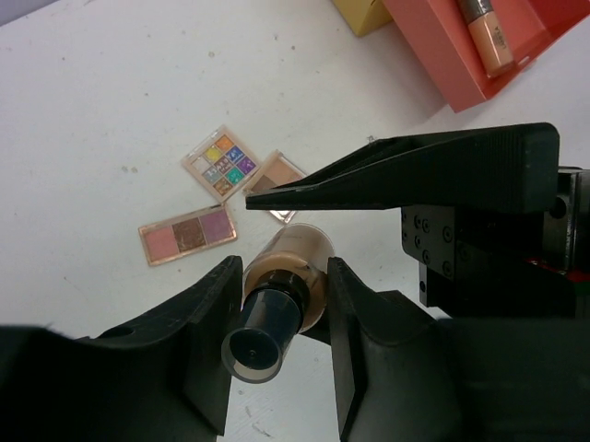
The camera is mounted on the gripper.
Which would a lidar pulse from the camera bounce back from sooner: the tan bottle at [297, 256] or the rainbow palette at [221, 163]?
The tan bottle.

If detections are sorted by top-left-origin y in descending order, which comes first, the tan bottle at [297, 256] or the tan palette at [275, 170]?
The tan bottle.

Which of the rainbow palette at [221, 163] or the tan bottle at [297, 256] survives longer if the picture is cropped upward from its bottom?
The rainbow palette.

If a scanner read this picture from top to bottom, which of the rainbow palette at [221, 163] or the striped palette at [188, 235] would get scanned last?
The striped palette.

